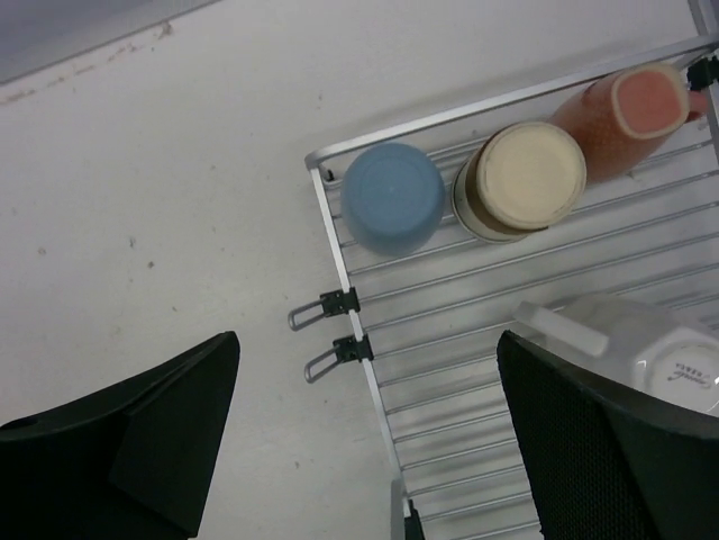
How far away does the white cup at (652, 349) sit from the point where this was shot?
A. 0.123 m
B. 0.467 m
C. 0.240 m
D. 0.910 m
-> C.
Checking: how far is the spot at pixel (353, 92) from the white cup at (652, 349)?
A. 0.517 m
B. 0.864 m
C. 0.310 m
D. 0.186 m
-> C.
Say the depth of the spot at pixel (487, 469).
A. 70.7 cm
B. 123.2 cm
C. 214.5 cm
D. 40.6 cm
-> D.
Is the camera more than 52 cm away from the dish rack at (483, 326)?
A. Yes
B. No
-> B.
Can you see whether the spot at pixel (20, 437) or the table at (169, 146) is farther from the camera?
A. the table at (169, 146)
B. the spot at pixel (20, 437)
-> A.
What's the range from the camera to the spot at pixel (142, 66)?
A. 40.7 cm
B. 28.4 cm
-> A.
